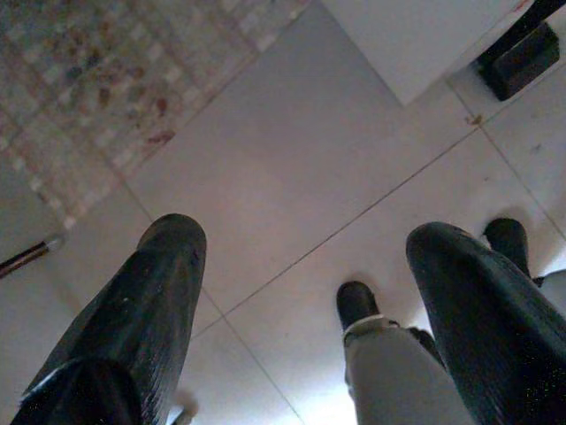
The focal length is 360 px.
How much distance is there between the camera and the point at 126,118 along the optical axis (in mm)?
660

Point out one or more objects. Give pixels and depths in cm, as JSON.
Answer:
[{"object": "pale tiled floor", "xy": [292, 186], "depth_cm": 64.1}]

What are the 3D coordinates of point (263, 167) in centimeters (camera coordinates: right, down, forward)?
(-4.1, -7.9, 64.5)

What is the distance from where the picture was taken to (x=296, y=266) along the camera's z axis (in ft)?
2.114

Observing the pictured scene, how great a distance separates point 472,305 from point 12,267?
756 mm

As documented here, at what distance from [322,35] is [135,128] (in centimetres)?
37.7

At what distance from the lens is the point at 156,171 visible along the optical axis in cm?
66.3

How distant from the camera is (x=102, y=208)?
673 millimetres

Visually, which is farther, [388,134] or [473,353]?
[388,134]

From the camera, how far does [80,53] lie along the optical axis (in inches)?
25.93

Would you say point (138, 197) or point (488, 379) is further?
point (138, 197)

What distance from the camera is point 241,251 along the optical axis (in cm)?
65.1

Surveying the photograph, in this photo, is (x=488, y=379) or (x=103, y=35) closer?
(x=488, y=379)

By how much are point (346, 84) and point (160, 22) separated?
355mm

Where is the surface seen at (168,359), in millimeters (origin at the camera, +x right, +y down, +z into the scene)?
(-23, 29, 70)

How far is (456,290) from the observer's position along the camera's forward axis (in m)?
0.078

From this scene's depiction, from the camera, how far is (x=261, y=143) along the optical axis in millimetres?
645

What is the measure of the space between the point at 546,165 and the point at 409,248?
66.1 cm
